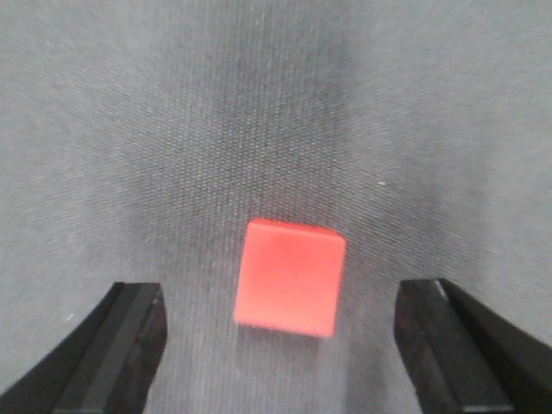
1. Locate the block with one point. Write "can't see it" for anything that's not in the picture.
290,276
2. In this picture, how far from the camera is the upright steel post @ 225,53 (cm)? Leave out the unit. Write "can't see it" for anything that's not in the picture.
can't see it
